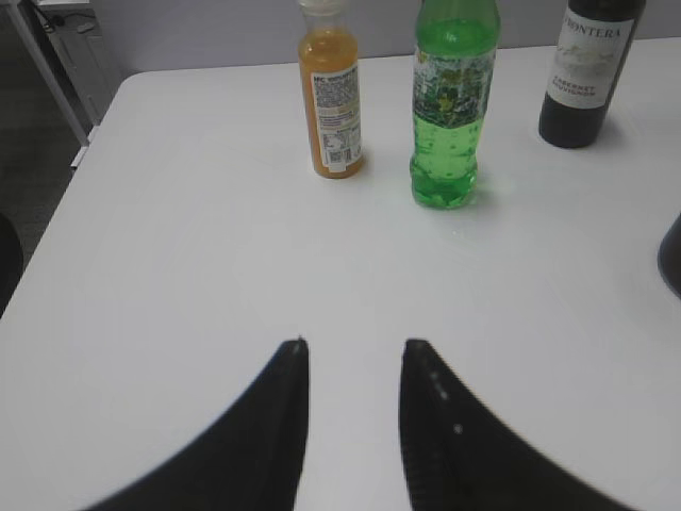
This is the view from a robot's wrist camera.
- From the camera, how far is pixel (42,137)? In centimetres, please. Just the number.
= 178.0
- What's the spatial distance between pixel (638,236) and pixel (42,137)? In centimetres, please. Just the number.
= 187.7
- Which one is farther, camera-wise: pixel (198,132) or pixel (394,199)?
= pixel (198,132)
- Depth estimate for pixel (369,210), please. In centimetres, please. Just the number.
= 48.2
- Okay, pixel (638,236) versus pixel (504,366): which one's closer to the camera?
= pixel (504,366)
